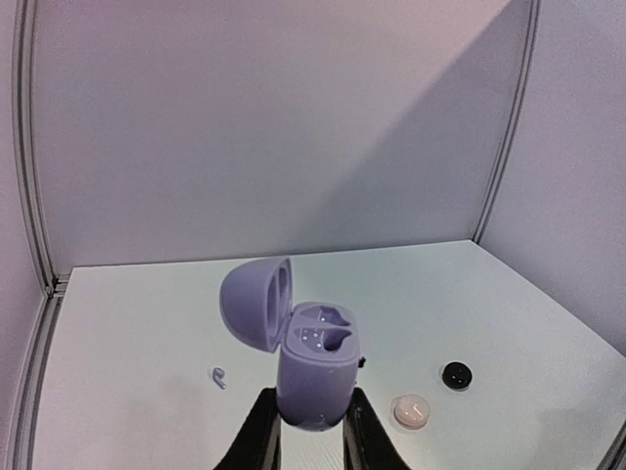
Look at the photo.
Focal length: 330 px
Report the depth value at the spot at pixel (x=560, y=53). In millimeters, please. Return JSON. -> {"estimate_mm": 676}
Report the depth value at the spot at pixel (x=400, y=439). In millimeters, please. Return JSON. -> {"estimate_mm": 361}
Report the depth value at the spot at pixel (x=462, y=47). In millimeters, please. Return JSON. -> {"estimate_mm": 685}
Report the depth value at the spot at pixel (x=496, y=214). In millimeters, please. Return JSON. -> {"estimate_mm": 968}
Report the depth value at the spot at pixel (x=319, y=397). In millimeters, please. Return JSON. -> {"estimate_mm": 73}
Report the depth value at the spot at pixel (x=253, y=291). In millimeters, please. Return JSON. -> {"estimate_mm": 80}
